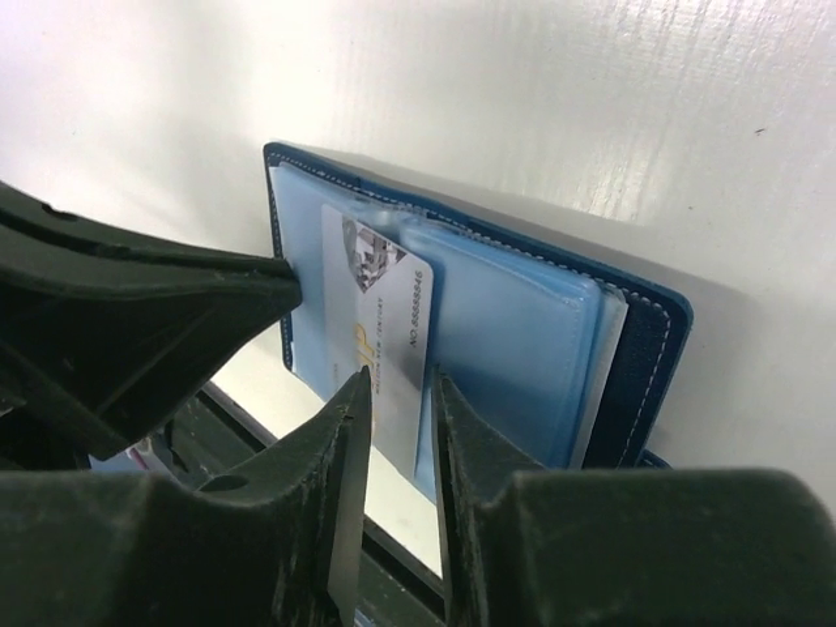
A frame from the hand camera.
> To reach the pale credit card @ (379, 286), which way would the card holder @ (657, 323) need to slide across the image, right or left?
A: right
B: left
B: left
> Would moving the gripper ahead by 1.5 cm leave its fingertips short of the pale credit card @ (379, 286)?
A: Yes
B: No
A: Yes
